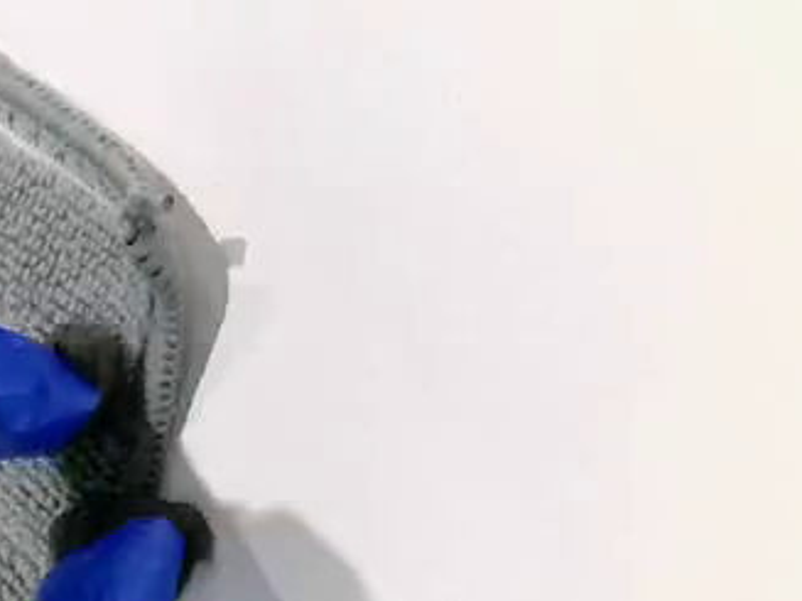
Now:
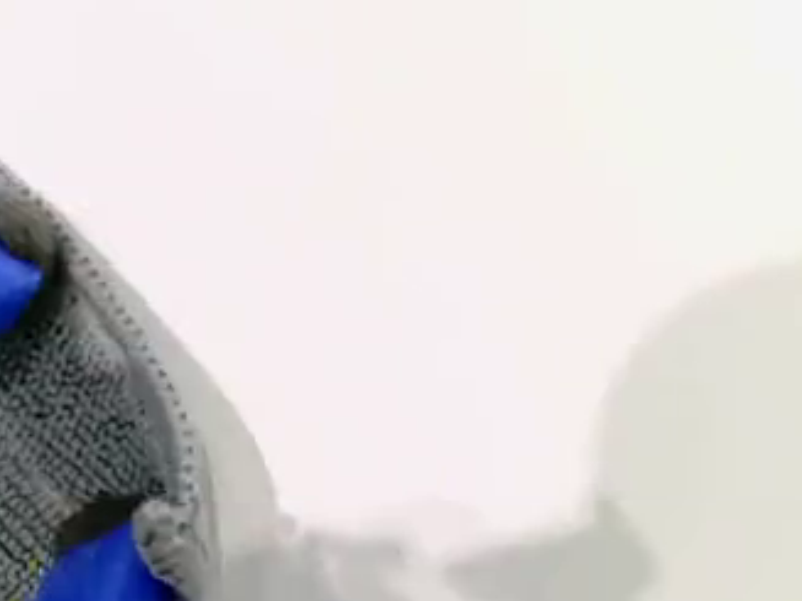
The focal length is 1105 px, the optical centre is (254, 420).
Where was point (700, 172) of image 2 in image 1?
out of view
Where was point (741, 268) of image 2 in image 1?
out of view
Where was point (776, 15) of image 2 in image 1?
out of view
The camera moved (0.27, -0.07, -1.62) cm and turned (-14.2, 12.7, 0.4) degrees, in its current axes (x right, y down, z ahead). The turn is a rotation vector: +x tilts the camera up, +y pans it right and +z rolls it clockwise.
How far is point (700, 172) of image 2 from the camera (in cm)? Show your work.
Same point in image 1: out of view, so can't triangulate
Depth by eye ≈ 11.4 cm
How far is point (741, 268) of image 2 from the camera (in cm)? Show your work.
Same point in image 1: out of view, so can't triangulate
Depth by eye ≈ 11.5 cm
